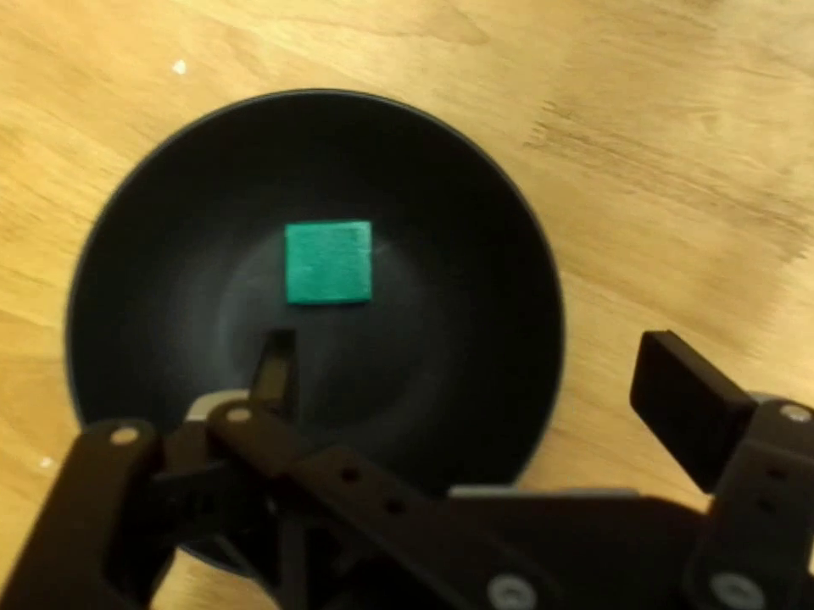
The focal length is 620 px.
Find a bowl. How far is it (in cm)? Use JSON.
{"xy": [465, 246], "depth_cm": 25.3}
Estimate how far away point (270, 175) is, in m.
0.25
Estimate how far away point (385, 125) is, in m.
0.22
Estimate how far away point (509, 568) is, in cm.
7.2
